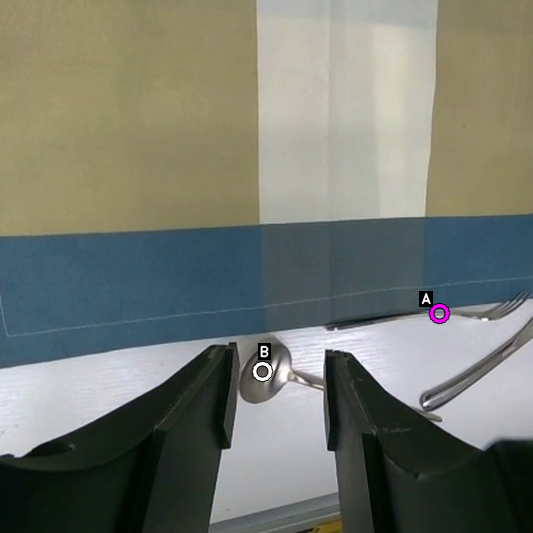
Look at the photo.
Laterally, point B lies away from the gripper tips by 2.1 centimetres left.
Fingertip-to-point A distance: 30.1 centimetres.
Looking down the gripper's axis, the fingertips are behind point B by 11.3 centimetres.
